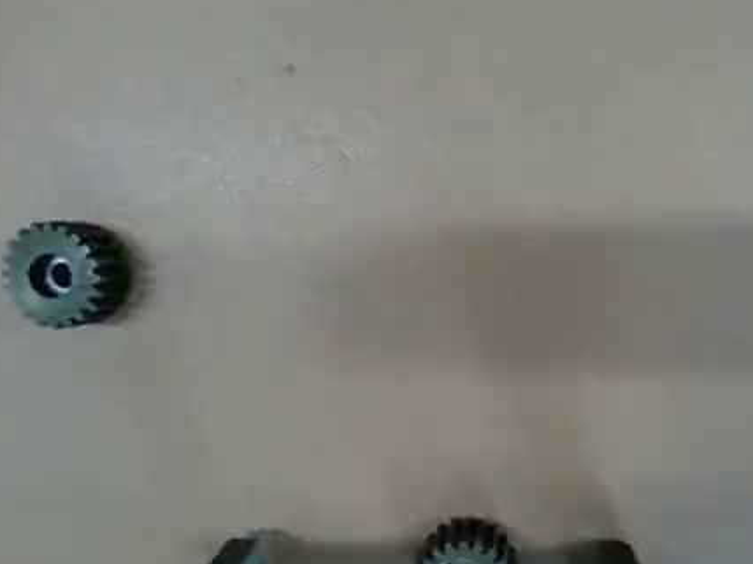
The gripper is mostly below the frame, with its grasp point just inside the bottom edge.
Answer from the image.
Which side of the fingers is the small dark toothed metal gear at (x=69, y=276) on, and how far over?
75 mm to the left
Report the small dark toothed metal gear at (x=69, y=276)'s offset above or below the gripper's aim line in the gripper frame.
65 mm up
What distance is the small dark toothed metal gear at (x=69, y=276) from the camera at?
141 mm
